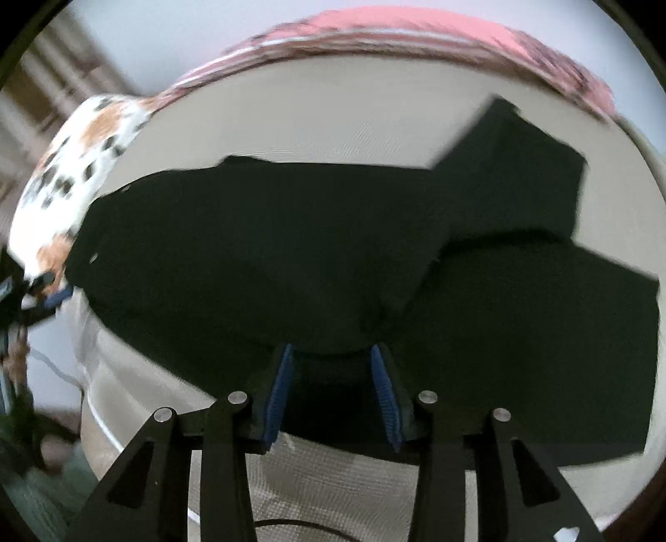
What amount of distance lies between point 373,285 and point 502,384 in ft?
0.331

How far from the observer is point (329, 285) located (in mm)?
152

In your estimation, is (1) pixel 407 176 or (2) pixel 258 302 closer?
(2) pixel 258 302

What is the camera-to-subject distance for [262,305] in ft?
0.524

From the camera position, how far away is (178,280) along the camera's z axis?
0.178 m

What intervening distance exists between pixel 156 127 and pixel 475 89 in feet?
2.077

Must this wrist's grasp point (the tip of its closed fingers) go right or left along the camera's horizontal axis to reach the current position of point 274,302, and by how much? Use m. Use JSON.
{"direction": "left", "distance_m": 0.036}

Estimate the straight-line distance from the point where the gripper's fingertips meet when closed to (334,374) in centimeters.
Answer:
1.4

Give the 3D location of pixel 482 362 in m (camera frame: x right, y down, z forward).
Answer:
(0.089, 0.047, 0.128)

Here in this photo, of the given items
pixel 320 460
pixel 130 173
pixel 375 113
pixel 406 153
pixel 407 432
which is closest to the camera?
pixel 407 432

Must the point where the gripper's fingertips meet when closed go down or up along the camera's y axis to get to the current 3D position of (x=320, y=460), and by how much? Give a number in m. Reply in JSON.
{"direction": "down", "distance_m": 0.083}

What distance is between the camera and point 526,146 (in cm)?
17.1

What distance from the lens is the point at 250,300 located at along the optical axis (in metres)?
0.163

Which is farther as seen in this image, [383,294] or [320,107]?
[320,107]

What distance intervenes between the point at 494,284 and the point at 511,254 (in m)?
0.028

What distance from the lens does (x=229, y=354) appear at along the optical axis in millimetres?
159

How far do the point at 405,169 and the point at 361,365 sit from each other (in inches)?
6.19

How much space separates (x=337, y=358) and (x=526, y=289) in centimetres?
13.4

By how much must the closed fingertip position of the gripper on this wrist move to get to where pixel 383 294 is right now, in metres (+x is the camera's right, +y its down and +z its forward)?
(0.029, -0.029, 0.016)

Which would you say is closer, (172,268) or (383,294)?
(383,294)

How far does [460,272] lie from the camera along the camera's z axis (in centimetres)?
15.2

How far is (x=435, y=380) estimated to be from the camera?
0.131 m

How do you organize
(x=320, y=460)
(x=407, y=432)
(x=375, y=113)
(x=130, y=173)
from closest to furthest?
1. (x=407, y=432)
2. (x=320, y=460)
3. (x=375, y=113)
4. (x=130, y=173)

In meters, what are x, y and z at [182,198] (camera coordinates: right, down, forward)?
(-0.144, -0.081, 0.211)

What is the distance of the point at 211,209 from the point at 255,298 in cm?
9.6

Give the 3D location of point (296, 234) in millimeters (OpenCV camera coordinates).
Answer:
(-23, -32, 170)

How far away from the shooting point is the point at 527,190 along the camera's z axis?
0.152 m
